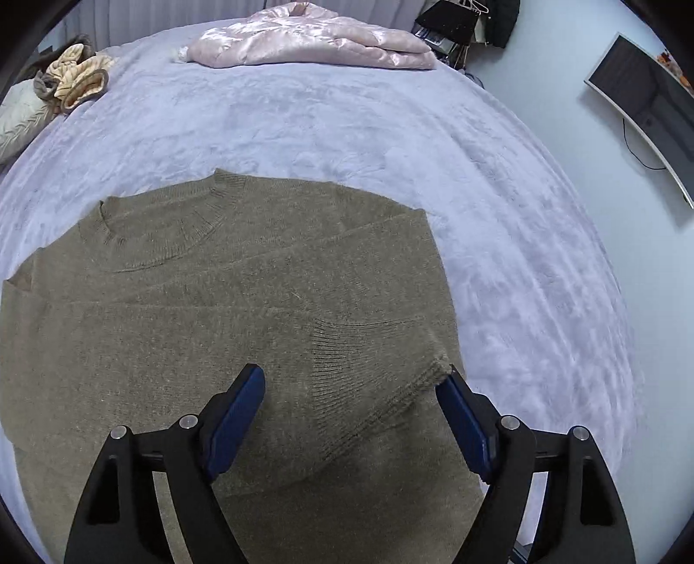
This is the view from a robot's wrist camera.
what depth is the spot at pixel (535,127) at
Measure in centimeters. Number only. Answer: 94.9
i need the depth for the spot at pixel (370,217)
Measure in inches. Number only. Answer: 8.5
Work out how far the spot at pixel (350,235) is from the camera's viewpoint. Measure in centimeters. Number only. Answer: 20.0
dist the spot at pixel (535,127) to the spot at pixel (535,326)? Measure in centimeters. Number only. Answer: 142.4
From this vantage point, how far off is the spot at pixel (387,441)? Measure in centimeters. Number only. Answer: 14.7
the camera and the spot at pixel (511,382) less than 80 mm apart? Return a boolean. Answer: False
